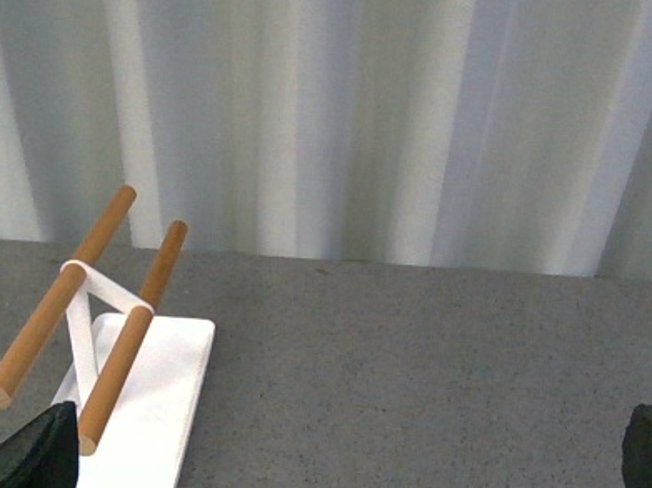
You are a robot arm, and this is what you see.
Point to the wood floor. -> There isn't a wood floor in this view.
Find the desktop. Give the pixel, then the depth in metres. -> column 419, row 432, 0.49m
